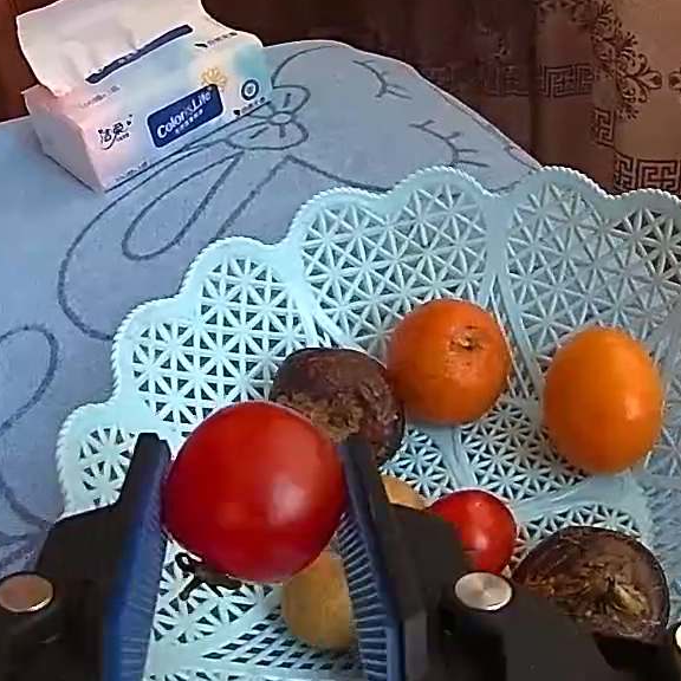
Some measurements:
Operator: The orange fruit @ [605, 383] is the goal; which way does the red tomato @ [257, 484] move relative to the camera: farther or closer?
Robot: farther
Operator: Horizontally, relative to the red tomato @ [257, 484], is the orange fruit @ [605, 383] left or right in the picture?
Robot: right
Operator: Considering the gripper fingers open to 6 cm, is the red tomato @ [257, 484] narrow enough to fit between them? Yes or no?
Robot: yes
